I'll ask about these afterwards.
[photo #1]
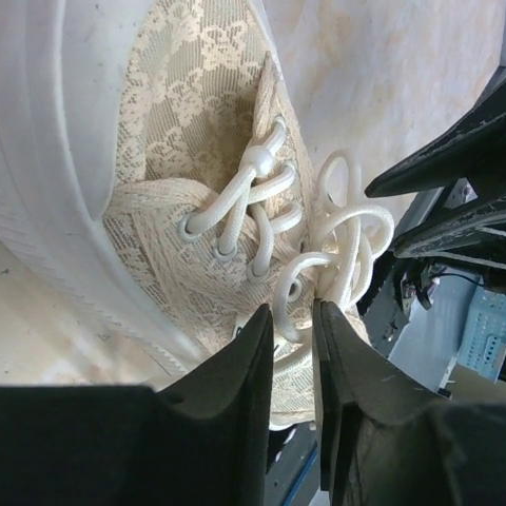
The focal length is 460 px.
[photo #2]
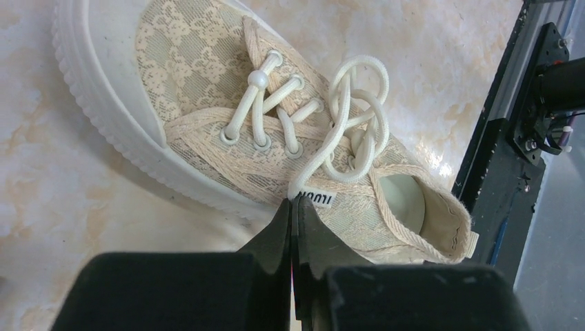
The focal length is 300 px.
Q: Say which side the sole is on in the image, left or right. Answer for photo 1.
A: left
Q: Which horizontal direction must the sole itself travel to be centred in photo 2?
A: right
